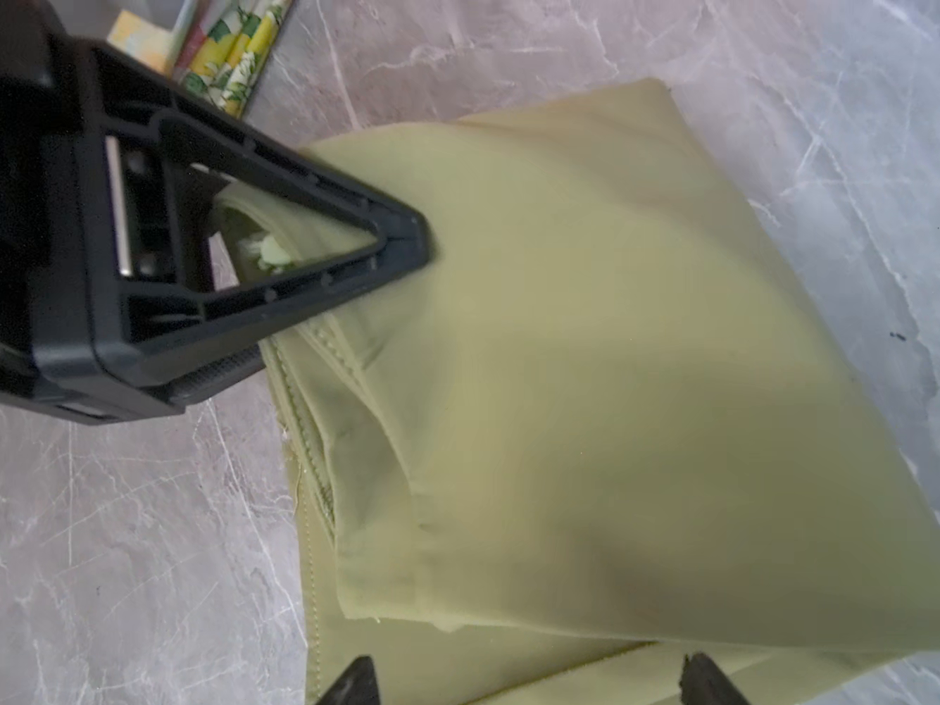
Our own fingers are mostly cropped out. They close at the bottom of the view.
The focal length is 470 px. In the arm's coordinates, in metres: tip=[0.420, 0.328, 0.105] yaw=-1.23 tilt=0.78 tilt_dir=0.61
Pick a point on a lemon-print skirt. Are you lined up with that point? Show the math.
Lemon-print skirt: pixel (232, 62)
Going straight down, the gripper lands at: (566, 640)
Offset right in the picture ≈ -0.200 m
Offset up in the picture ≈ 0.289 m
Picture right, in the arm's axes = (cos(yaw), sin(yaw)) = (cos(-1.23), sin(-1.23)) = (0.334, -0.942)
Picture up, in the arm's axes = (-sin(yaw), cos(yaw)) = (0.942, 0.334)
Move = offset right * picture right + offset up * picture up = -0.200 * (0.334, -0.942) + 0.289 * (0.942, 0.334) = (0.205, 0.285) m
Goal = tip + move = (0.420, 0.328) + (0.205, 0.285) = (0.625, 0.613) m
Length of the move = sqrt(0.205^2 + 0.285^2) = 0.351 m
Lined up (within 0.02 m)? 0.351 >= 0.02, so no
